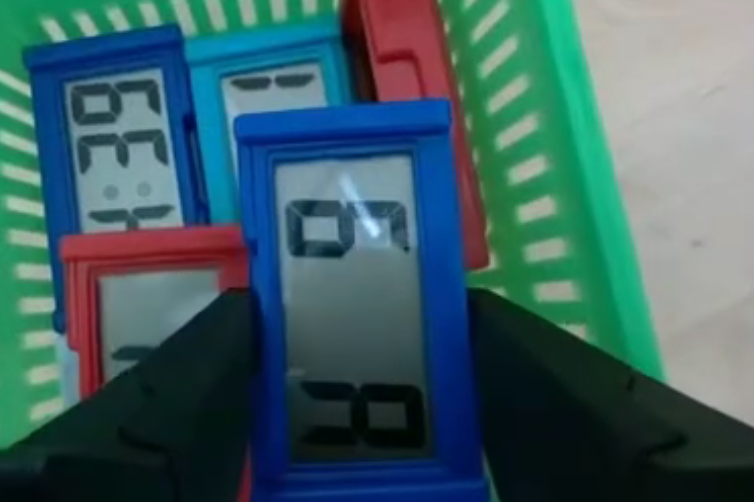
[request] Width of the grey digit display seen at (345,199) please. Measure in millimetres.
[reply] Around 21 mm
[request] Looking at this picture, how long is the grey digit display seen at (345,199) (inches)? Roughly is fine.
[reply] Around 2 in
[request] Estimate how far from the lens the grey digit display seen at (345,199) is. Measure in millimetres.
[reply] Around 101 mm
